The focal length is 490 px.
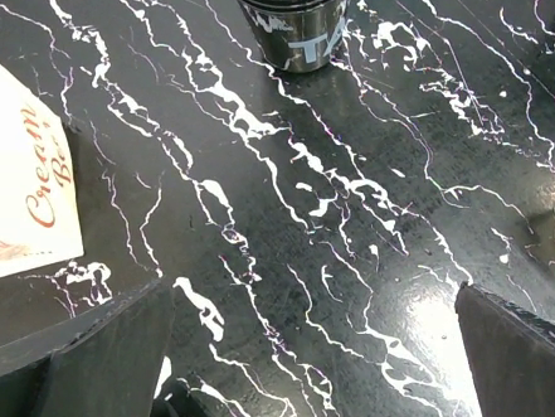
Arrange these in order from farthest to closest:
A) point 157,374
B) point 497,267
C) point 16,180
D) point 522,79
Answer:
point 522,79
point 497,267
point 16,180
point 157,374

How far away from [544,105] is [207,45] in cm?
26.4

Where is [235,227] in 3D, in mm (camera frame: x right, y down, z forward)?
(-29, 14, 357)

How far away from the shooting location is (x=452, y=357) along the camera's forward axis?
1.028ft

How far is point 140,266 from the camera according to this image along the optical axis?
35.7 centimetres

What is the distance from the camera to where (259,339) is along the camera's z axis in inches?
13.10

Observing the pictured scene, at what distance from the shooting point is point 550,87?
35.6 centimetres

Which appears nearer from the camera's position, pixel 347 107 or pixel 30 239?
pixel 30 239

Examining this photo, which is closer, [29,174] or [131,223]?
[29,174]

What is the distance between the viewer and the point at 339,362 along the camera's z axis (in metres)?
0.322

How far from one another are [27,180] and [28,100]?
6.5 centimetres

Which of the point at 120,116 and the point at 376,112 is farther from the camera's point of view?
the point at 120,116

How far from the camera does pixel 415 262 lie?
1.094 feet

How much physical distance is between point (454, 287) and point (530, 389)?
24.2cm

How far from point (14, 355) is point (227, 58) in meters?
0.338

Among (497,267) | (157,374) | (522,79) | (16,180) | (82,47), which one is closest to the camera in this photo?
(157,374)

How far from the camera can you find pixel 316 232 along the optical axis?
34.8cm

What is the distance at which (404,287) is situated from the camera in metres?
0.330

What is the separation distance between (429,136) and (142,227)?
22.0 cm

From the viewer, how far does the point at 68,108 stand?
400mm

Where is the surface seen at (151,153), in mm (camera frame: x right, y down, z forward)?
(-93, -41, 381)

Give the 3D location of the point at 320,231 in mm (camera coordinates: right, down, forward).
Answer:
(31, 16, 348)

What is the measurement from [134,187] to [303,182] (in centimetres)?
12.6
